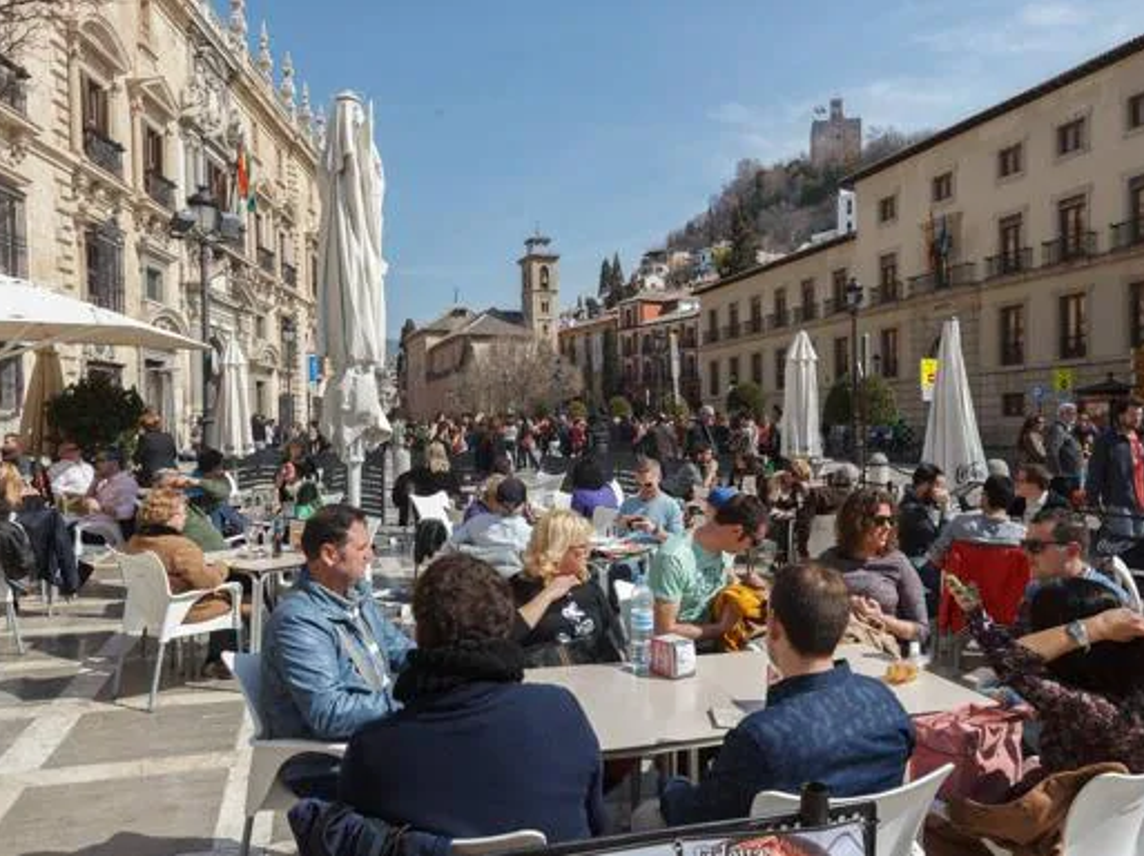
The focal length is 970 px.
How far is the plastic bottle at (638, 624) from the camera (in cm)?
365.2
